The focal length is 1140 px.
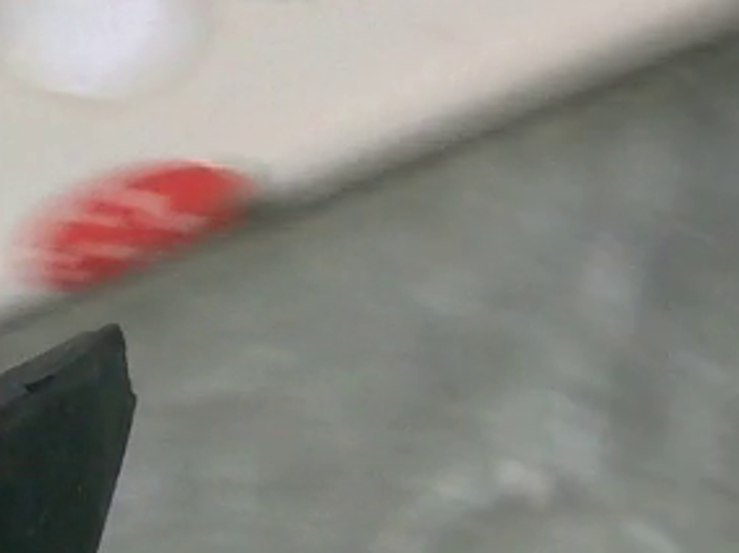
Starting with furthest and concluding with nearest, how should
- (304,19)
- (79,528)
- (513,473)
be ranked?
(304,19), (513,473), (79,528)

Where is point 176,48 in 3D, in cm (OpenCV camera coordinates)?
(-6.0, -7.2, 36.4)

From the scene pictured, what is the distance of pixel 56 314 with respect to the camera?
0.35 metres

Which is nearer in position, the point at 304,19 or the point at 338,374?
the point at 338,374

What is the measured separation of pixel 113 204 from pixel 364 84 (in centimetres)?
8.4

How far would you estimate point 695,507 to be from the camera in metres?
0.28

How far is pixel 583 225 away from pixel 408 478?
8.4cm

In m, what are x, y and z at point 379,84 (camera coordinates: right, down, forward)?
(0.004, -0.058, 0.340)

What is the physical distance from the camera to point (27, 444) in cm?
12.5

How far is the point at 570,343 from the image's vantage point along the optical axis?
0.30 metres

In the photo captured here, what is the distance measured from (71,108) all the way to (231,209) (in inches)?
2.66

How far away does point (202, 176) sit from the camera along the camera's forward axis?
34.8cm

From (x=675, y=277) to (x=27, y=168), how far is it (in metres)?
0.20

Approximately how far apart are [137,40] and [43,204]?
6.0cm

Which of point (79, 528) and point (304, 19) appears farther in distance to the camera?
point (304, 19)

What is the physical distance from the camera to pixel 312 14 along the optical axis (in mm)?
355

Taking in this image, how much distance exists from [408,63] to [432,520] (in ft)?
0.44

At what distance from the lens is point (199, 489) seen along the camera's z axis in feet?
1.05

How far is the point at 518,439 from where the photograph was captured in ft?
0.98

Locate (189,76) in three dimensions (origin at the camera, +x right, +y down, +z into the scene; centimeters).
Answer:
(-5.5, -6.3, 36.0)

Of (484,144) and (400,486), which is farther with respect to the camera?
(484,144)

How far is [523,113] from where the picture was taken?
0.33m

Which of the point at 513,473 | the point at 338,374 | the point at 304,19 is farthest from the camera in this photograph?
the point at 304,19
